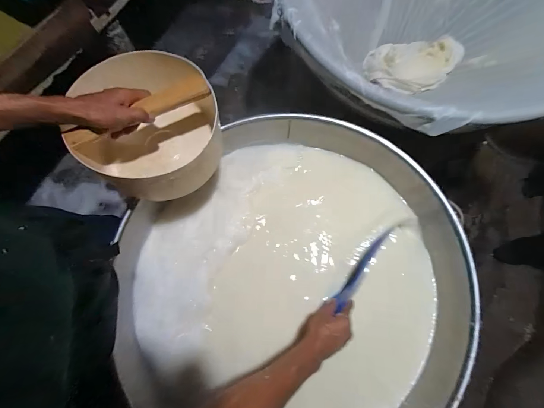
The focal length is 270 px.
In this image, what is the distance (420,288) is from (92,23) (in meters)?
1.482

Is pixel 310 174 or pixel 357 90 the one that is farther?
pixel 310 174

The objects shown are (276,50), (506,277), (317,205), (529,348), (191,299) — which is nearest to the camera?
(191,299)

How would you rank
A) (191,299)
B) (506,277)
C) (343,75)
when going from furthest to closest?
(506,277), (191,299), (343,75)

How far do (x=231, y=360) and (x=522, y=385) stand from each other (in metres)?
1.299

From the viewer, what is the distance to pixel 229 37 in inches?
72.44

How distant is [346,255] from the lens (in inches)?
28.06

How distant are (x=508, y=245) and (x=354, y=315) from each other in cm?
114.8

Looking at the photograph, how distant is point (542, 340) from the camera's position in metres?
1.177

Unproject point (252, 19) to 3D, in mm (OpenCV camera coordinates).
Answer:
(-138, -1286, 1816)

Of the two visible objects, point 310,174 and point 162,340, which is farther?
point 310,174

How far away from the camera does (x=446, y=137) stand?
1.514m

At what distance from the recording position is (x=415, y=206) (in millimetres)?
714

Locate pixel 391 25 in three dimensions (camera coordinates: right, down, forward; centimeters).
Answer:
(46.6, -69.9, 101.3)

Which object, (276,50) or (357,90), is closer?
(357,90)

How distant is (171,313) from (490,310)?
1551mm

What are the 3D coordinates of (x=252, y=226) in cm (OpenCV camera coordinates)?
(-5.3, 6.3, 74.5)

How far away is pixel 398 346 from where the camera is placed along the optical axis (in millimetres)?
684

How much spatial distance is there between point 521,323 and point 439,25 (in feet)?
4.541

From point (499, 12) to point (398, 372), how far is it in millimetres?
1133

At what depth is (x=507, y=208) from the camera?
1.369 meters

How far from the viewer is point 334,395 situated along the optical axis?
0.649m

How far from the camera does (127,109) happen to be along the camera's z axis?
46.6 cm
